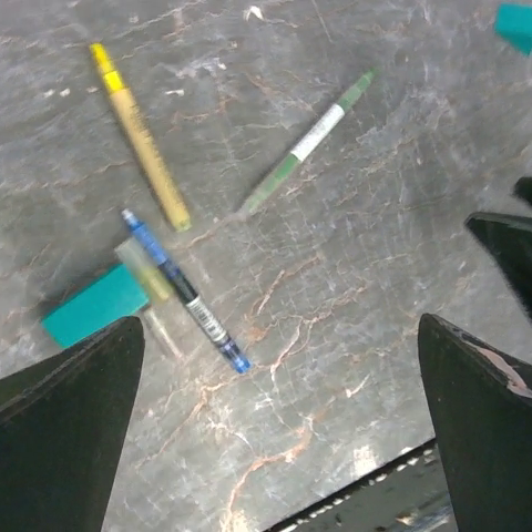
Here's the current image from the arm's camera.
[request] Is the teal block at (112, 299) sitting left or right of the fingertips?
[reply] Should be left.
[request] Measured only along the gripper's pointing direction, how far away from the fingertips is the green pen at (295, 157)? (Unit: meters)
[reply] Roughly 0.171 meters.
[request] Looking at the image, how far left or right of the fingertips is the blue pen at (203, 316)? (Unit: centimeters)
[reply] 4.5 centimeters left, roughly.
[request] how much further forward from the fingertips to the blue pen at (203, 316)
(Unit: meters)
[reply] The blue pen at (203, 316) is 0.076 meters ahead.
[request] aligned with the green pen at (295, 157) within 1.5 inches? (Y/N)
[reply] N
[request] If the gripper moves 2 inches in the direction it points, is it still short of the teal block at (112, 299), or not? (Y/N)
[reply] Y
